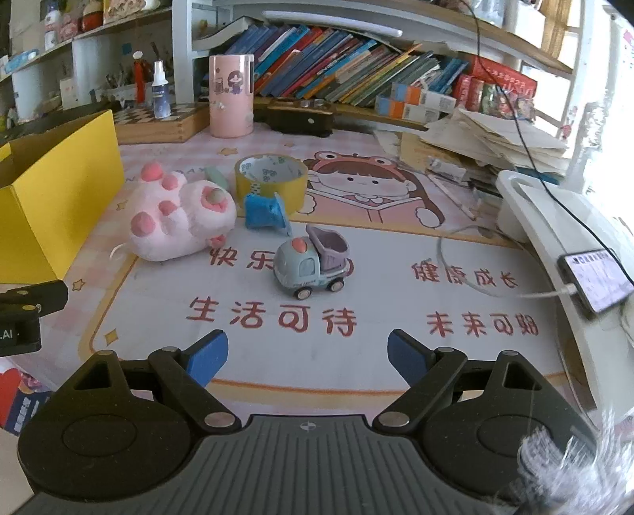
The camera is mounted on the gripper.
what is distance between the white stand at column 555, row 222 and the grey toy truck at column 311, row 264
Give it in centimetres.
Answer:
The distance is about 30.2 centimeters.
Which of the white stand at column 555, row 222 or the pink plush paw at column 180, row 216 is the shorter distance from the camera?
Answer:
Closer: the pink plush paw
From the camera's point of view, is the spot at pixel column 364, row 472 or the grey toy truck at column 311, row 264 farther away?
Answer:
It would be the grey toy truck at column 311, row 264.
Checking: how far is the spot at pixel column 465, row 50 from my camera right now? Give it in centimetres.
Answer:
About 55.0 centimeters from the camera.
